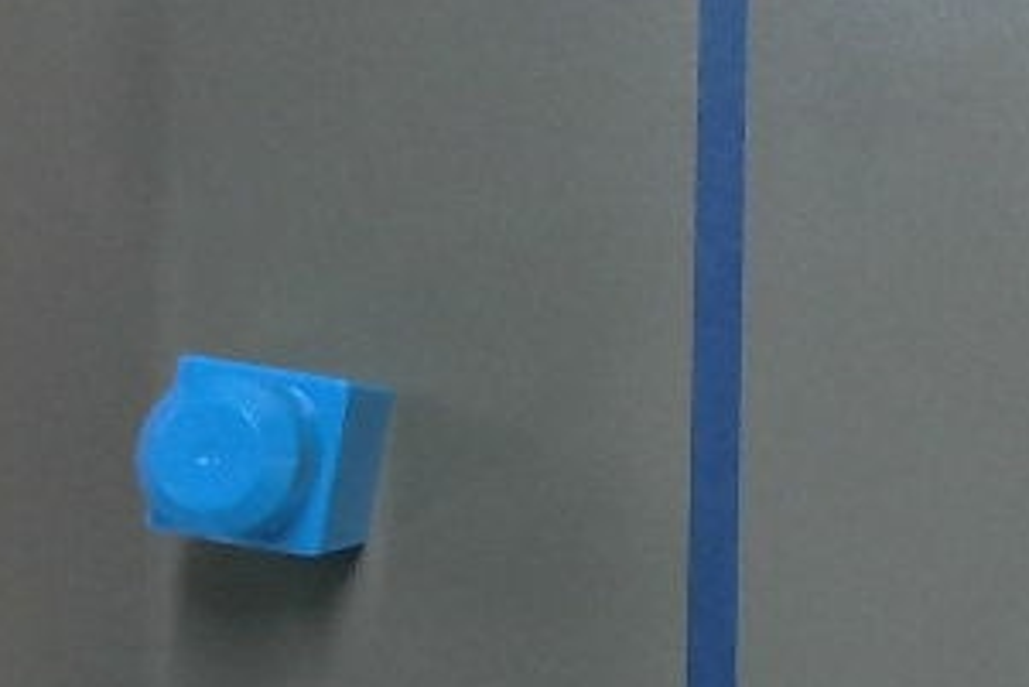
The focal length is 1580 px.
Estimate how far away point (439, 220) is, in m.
0.32
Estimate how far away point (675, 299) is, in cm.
31.8
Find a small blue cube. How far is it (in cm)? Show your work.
Pixel: (258, 452)
Edge pixels: (245, 543), (273, 371)
Size in pixels = √((273 - 245)² + (543 - 371)²) = 174 px
True size ≈ 2.9 cm
Depth = focal length · true size / size in pixels = 1580 · 2.9 / 174 = 26.3 cm
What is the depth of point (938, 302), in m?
0.32
